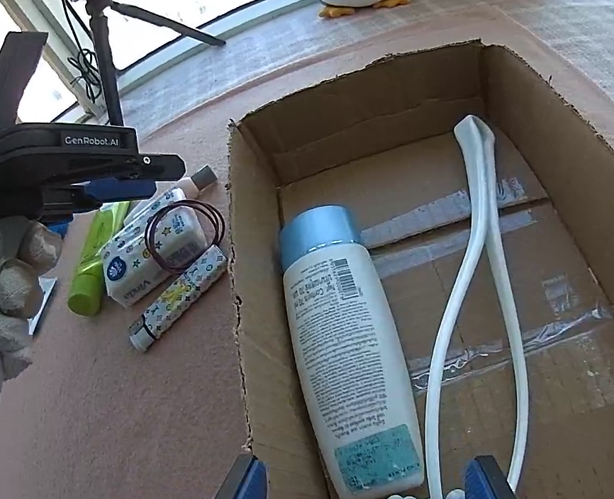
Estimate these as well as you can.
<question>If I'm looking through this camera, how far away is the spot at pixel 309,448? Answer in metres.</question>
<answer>Around 0.172 m</answer>
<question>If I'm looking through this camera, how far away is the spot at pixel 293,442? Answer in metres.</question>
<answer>Around 0.161 m</answer>
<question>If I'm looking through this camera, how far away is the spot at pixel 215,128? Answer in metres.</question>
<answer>Around 0.396 m</answer>
